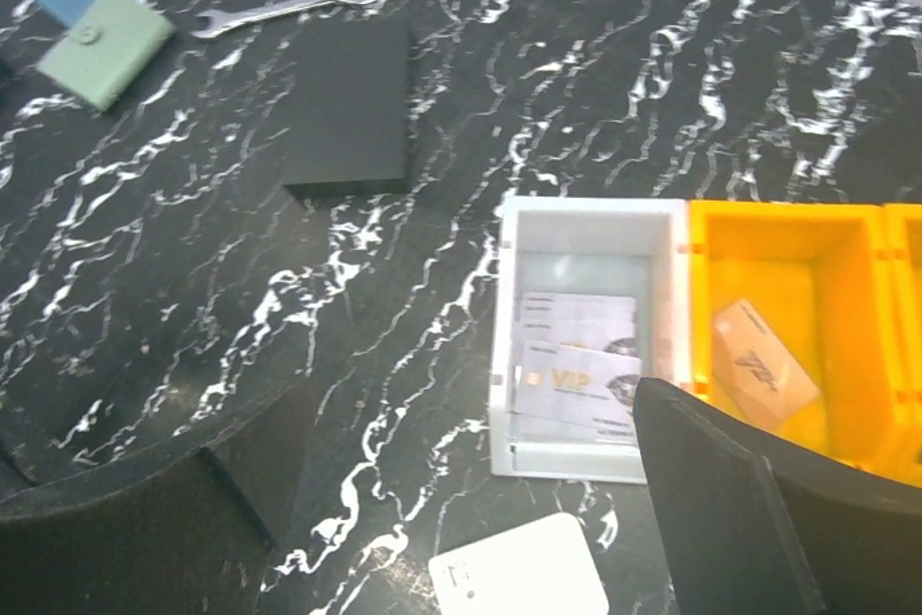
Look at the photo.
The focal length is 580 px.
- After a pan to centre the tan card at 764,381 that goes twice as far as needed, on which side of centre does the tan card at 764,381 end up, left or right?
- left
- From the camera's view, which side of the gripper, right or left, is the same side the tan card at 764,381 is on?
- right
